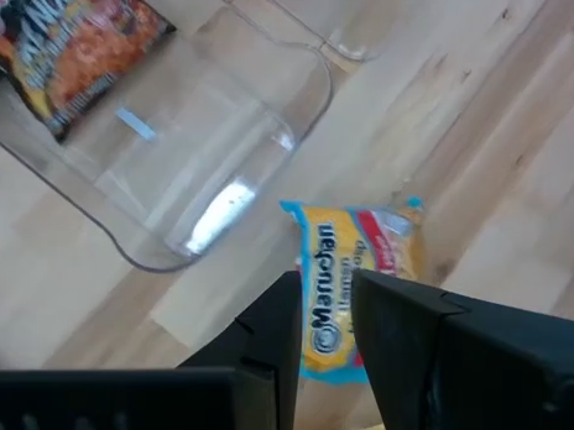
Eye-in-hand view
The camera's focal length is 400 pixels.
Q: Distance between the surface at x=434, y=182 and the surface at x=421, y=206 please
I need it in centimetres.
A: 3.2 centimetres
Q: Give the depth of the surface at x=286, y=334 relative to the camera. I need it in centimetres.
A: 6.9 centimetres
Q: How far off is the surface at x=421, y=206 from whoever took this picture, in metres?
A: 0.341 metres
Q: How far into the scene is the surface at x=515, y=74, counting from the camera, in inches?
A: 14.9 inches
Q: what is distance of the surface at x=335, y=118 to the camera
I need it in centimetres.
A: 35.8 centimetres
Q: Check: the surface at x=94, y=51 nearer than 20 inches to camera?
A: Yes
